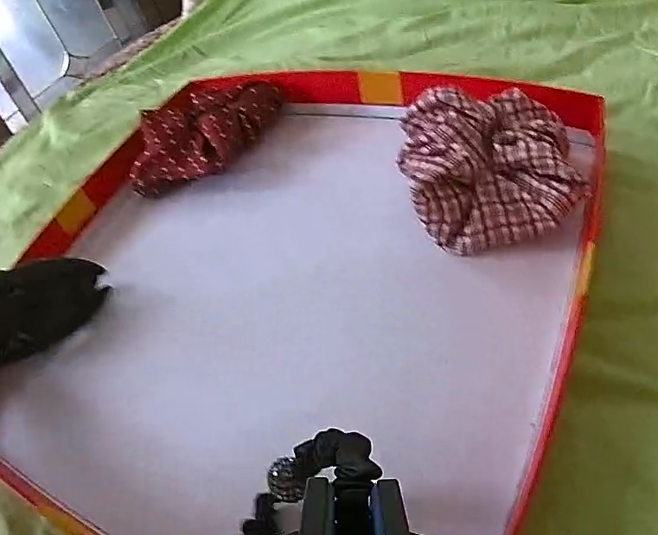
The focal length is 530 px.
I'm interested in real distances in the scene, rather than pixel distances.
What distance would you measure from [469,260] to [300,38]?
31.9cm

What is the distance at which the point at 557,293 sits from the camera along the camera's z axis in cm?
18.6

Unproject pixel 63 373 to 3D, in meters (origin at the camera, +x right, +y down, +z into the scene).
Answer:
(-0.124, 0.045, 0.223)

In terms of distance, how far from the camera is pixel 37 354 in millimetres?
235

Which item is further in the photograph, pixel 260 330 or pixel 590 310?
pixel 260 330

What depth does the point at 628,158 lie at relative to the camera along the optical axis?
238 millimetres

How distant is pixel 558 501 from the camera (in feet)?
0.45

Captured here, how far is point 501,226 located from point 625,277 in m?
0.05

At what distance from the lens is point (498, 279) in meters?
0.20

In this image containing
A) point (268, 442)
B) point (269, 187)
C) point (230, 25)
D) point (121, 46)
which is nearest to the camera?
point (268, 442)

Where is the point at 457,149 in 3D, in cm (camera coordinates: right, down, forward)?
(5.1, -4.8, 20.5)

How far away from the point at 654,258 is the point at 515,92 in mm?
97

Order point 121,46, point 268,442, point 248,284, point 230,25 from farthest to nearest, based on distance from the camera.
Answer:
point 121,46, point 230,25, point 248,284, point 268,442

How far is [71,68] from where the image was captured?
2.999ft

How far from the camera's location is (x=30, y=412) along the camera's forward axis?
0.21m

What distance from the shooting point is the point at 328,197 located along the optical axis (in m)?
0.26

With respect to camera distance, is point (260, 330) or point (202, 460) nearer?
point (202, 460)

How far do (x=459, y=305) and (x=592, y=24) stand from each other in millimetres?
307

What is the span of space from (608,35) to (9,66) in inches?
37.35

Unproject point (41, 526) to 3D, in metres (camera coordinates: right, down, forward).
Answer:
(-0.116, 0.097, 0.169)

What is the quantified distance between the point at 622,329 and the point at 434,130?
110 mm

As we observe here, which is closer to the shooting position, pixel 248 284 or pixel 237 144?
pixel 248 284

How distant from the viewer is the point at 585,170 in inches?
8.95
